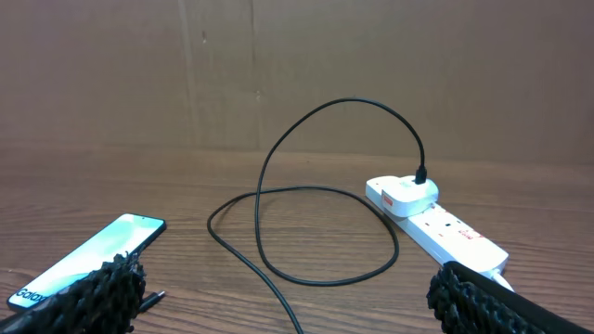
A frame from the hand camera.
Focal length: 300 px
Question: Teleop check — nudging the hand 14 inches forward, would it still be short of the phone? (Y/N)
Answer: N

Question: How far to the left or right of where the gripper is pointing is the phone? Tell me briefly.
Answer: Probably 8.5 inches to the left.

